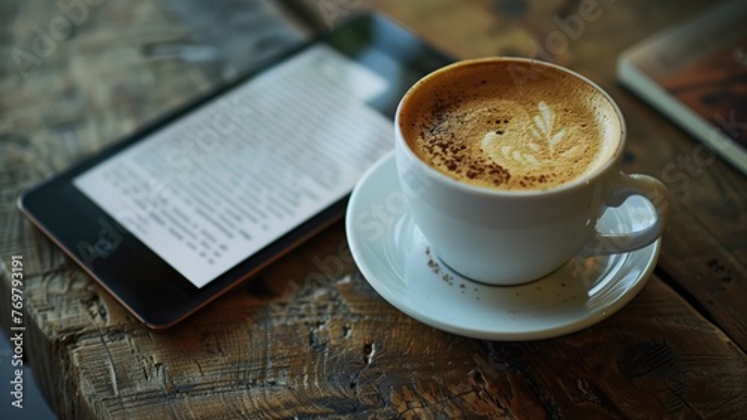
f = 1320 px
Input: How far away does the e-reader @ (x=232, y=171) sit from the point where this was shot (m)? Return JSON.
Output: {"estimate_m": 0.657}
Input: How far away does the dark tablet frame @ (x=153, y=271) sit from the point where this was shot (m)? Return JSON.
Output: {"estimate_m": 0.602}
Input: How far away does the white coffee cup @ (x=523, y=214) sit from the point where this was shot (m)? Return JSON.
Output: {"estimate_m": 0.528}
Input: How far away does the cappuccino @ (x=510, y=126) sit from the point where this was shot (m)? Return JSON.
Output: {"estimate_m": 0.566}
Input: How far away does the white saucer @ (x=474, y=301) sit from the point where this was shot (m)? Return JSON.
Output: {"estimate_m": 0.566}
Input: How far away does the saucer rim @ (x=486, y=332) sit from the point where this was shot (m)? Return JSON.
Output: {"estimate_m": 0.544}
